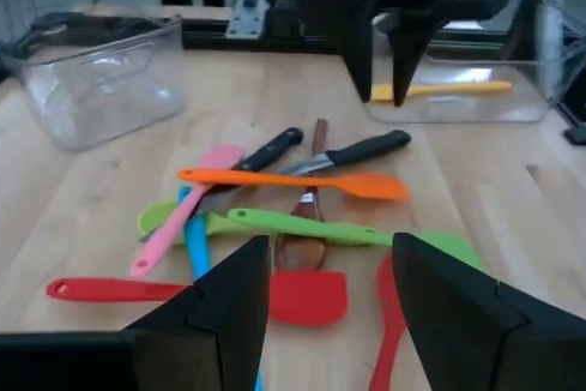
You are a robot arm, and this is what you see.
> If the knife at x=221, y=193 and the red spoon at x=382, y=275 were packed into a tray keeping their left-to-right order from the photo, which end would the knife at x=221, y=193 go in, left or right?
Left.
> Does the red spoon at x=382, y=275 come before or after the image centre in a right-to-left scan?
Before.
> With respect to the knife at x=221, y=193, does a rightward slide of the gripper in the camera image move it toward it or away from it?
Away from it.
